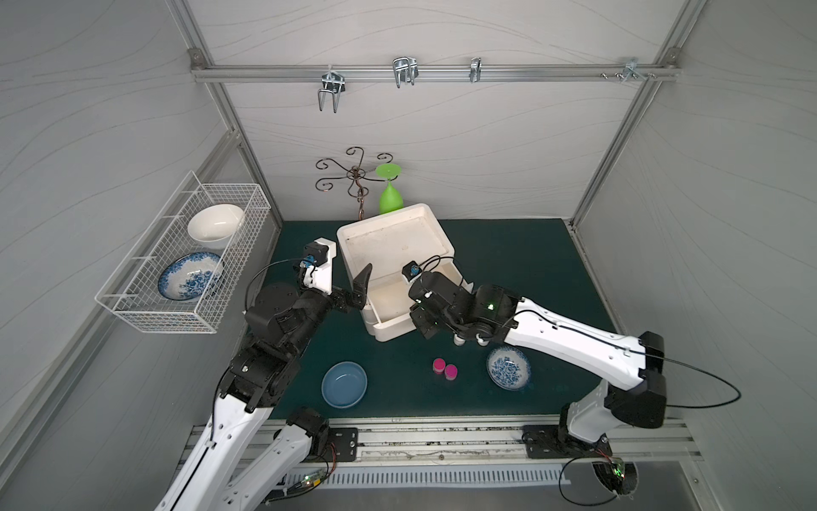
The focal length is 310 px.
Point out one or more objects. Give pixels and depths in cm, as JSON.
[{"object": "blue patterned bowl in basket", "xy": [192, 276], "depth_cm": 66.3}, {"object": "aluminium top rail", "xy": [427, 73], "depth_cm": 81.3}, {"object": "aluminium base rail", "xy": [376, 442], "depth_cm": 75.9}, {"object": "white bowl in basket", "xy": [214, 226], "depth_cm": 74.7}, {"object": "plain blue bowl", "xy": [344, 384], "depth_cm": 82.1}, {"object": "white wire basket", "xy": [180, 271], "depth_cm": 64.8}]
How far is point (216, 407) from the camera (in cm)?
42.5
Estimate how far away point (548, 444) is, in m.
0.747
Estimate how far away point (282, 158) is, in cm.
100.9
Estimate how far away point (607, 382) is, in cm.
44.0
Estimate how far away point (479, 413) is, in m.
0.804
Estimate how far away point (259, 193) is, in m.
0.780
